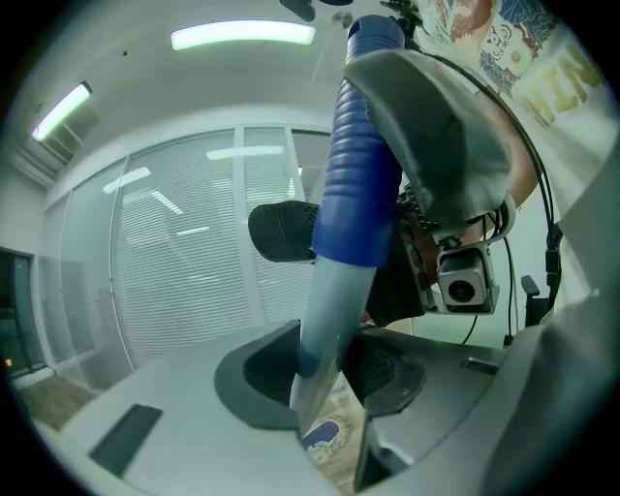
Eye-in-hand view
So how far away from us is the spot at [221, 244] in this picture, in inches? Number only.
35.7
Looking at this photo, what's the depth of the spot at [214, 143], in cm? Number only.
98.8
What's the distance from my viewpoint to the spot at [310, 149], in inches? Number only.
52.4
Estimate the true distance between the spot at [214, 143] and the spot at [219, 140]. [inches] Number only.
2.0
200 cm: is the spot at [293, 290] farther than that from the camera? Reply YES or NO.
NO
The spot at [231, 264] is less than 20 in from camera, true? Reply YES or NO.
NO
